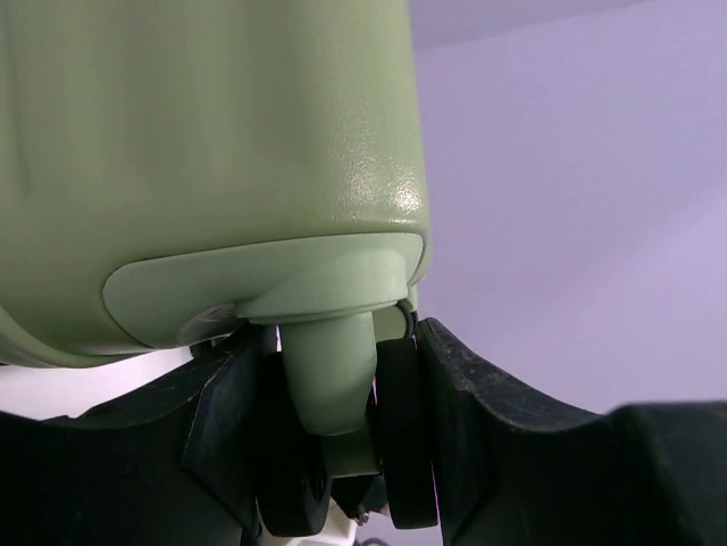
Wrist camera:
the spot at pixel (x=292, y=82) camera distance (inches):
3.8
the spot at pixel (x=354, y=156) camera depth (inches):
4.0
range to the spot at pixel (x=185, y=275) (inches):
3.8
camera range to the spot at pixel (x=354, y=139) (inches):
4.0
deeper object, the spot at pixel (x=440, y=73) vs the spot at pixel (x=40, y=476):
spot at pixel (x=440, y=73)
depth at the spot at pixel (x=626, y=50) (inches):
28.5
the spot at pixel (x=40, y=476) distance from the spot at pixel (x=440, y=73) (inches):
33.9
